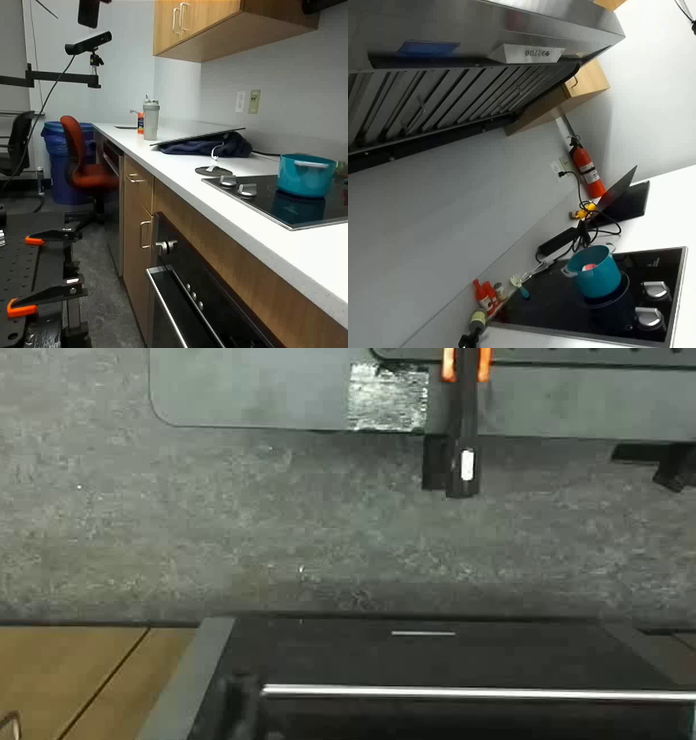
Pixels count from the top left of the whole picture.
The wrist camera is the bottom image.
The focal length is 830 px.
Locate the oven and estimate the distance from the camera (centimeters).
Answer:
[447,655], 91.1 centimeters

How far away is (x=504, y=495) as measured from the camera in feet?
4.307

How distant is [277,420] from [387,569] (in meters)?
0.799

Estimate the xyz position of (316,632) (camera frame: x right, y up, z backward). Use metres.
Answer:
(-0.041, -0.114, -1.064)

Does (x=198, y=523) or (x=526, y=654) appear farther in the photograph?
(x=198, y=523)

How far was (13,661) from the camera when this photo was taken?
1048 mm

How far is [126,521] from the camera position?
1316 mm

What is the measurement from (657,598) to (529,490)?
0.904ft

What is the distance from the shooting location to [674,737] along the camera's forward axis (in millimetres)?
752

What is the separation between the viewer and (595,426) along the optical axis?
55.2 cm

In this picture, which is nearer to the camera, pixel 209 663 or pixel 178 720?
pixel 178 720

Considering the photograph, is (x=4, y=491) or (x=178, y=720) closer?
(x=178, y=720)

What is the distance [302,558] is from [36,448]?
17.61 inches

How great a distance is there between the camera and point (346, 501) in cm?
131.2

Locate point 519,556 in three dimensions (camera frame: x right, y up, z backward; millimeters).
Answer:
(270, -20, -1329)

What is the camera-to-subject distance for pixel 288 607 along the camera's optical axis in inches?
52.68

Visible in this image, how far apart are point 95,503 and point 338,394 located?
2.828 ft

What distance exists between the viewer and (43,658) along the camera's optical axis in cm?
106.0
